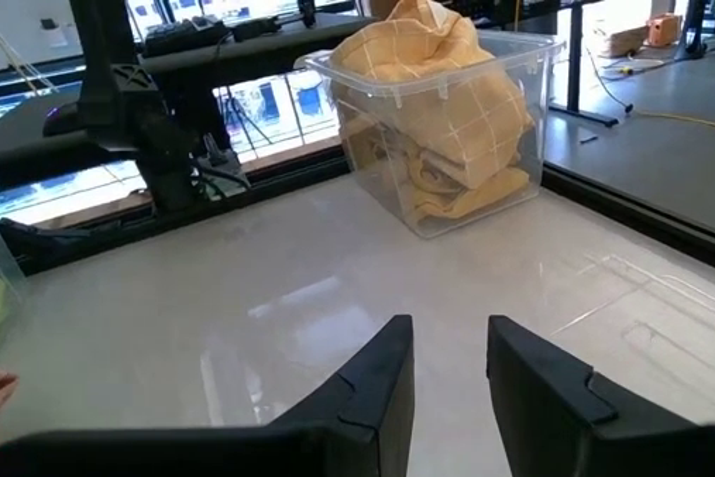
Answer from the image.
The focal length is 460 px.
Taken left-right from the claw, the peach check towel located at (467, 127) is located 36mm right.
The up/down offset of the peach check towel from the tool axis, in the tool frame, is 18mm up.
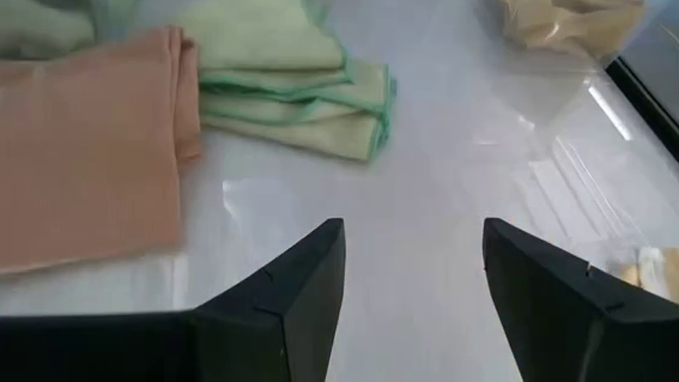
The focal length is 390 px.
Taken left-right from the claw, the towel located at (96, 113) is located 181mm left.
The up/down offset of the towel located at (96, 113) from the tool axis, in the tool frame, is 5mm up.
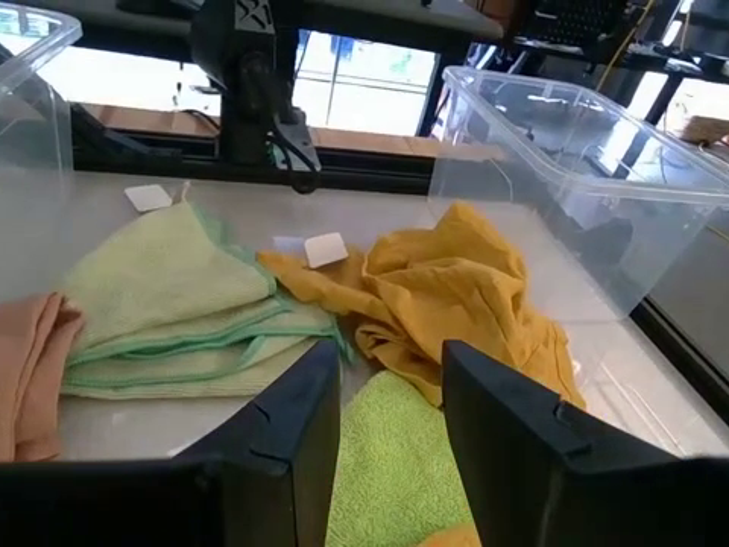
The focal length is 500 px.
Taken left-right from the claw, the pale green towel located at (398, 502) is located 15mm right.
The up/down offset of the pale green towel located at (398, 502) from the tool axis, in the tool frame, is 152mm down.
